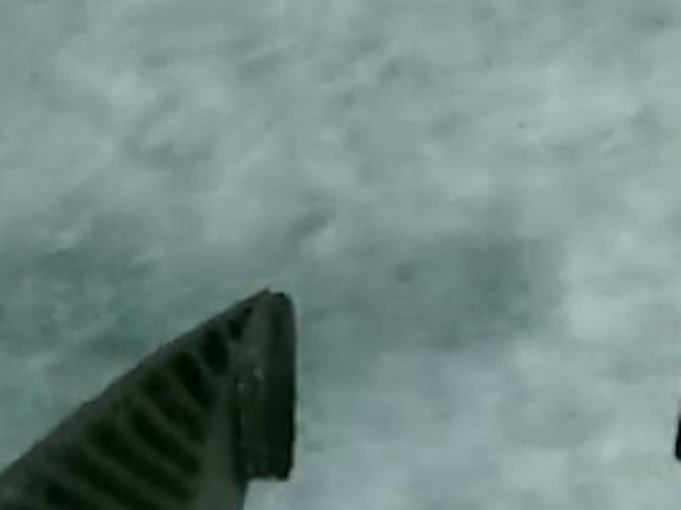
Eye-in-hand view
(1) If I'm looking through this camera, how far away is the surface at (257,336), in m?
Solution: Somewhere near 0.117 m.
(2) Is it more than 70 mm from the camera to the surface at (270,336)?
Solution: Yes.
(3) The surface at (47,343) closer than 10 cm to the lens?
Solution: No.
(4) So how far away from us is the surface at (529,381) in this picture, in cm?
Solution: Depth: 15.0 cm.
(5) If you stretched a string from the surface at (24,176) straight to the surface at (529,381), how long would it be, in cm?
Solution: 7.0 cm
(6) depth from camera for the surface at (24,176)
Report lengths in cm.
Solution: That's 15.0 cm.
